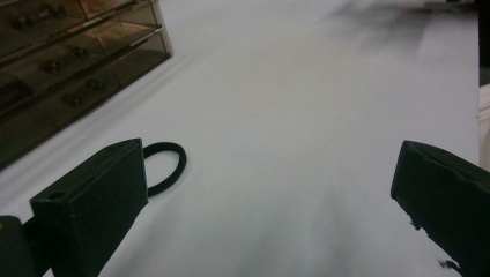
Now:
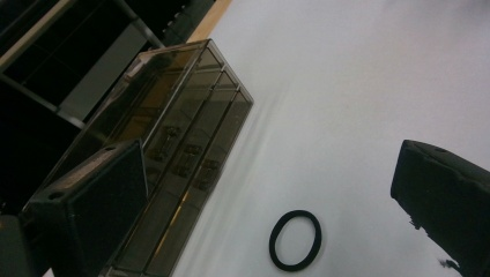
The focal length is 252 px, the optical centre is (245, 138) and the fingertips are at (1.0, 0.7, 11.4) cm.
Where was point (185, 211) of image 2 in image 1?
[33, 118]
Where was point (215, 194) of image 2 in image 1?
[87, 119]
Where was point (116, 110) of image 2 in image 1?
out of view
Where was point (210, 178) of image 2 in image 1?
[89, 98]
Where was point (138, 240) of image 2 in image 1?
out of view
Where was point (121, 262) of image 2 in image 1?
out of view
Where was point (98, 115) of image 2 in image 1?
out of view
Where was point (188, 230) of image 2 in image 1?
[30, 144]
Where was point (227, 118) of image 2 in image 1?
[136, 55]
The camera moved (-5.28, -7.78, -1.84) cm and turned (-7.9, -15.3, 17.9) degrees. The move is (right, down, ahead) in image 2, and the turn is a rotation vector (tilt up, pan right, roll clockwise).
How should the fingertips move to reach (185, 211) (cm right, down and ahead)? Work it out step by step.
In image 1: (33, 118)
Lens distortion: small
Without the rotation = (33, 118) rotated by (7.9, 15.3, -17.9) degrees = (126, 136)
Disparity in y = 136 - 211 = -75 px
Pixels from centre = 136 - 138 = -2 px
Depth = (focal length × move down - pixels from centre × move ahead) / disparity = (252 × (-7.78) - (-2) × (-1.84)) / (-75) = (-1960.56 - 3.68) / (-75) = -1964.24 / (-75) = 26.2 cm
Right of the camera = (x - centre x) × depth / focal length = (185 - 245) × 26.2 / 252 = -6.2 cm
Down from the camera = (y - centre y) × depth / focal length = (211 - 138) × 26.2 / 252 = 7.6 cm
Offset = (right, down, depth) - fingertips = (-6.2, 7.6, 26.2) - (1.0, 0.7, 11.4) = (-7.2, 6.9, 14.8) cm
Would closing now pinch that exact spot? no
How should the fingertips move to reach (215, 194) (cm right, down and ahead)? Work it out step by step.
In image 1: (87, 119)
Lens distortion: small
Without the rotation = (87, 119) rotated by (7.9, 15.3, -17.9) degrees = (164, 123)
Disparity in y = 123 - 194 = -71 px
Pixels from centre = 123 - 138 = -15 px
Depth = (focal length × move down - pixels from centre × move ahead) / disparity = (252 × (-7.78) - (-15) × (-1.84)) / (-71) = (-1960.56 - 27.6) / (-71) = -1988.16 / (-71) = 28.0 cm
Right of the camera = (x - centre x) × depth / focal length = (215 - 245) × 28.0 / 252 = -3.3 cm
Down from the camera = (y - centre y) × depth / focal length = (194 - 138) × 28.0 / 252 = 6.2 cm
Offset = (right, down, depth) - fingertips = (-3.3, 6.2, 28.0) - (1.0, 0.7, 11.4) = (-4.3, 5.5, 16.6) cm
Would closing now pinch that exact spot? no
